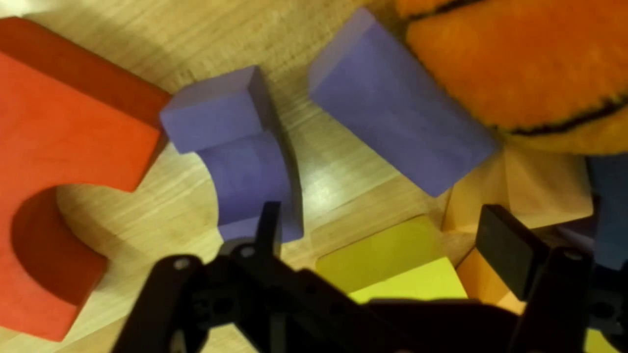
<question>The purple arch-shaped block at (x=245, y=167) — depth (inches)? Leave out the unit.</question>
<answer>6.6</answer>
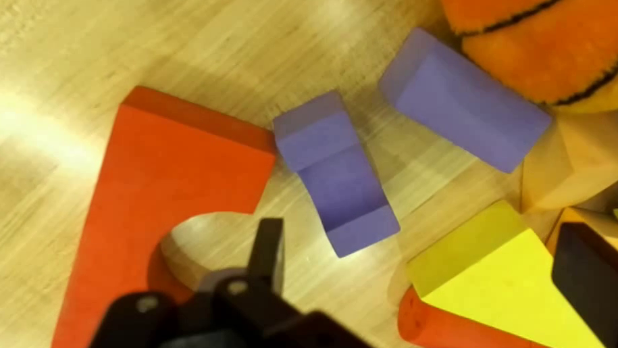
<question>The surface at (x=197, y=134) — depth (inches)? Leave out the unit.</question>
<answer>9.1</answer>
